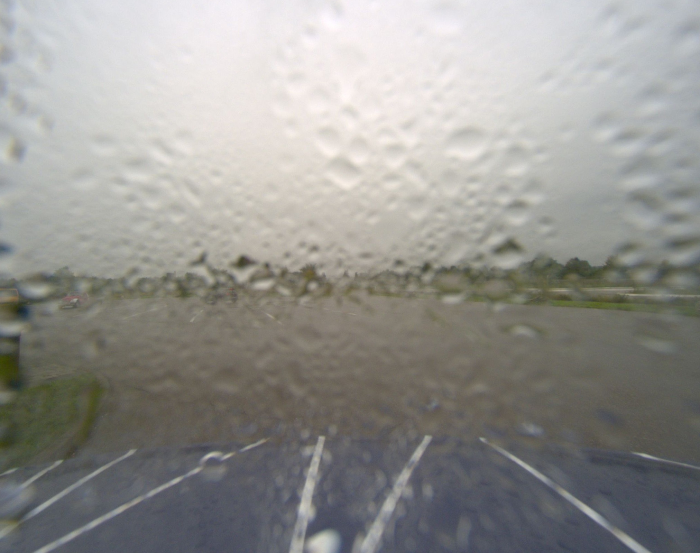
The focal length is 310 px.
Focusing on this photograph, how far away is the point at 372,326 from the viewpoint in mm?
11281

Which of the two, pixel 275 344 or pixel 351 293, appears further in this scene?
pixel 351 293

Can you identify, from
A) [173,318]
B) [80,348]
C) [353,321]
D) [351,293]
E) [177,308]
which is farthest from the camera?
[351,293]

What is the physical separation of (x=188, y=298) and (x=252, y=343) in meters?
36.3

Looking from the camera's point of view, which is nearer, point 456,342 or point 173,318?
point 456,342

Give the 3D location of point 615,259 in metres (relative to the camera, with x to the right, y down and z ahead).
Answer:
(54.83, -3.54, 71.15)

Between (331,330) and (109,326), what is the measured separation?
32.9ft

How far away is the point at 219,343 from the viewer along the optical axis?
861 cm

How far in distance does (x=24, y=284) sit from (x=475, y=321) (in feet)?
311

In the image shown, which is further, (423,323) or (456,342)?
(423,323)

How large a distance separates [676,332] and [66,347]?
53.7 ft

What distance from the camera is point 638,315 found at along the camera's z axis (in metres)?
11.7

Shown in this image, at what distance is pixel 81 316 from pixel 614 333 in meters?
25.3

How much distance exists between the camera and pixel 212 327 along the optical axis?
1198 cm

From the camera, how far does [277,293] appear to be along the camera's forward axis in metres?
40.5

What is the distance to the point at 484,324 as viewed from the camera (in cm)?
1096

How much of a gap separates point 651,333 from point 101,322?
68.7 ft

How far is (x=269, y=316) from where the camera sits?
1545 centimetres

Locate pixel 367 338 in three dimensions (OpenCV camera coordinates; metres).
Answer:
(0.43, 1.76, 9.11)

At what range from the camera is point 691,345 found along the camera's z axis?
292 inches

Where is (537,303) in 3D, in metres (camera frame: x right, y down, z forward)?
(8.88, 1.27, 16.02)

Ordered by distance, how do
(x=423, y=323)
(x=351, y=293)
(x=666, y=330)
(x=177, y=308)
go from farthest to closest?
1. (x=351, y=293)
2. (x=177, y=308)
3. (x=423, y=323)
4. (x=666, y=330)

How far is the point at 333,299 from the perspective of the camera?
29.8 m
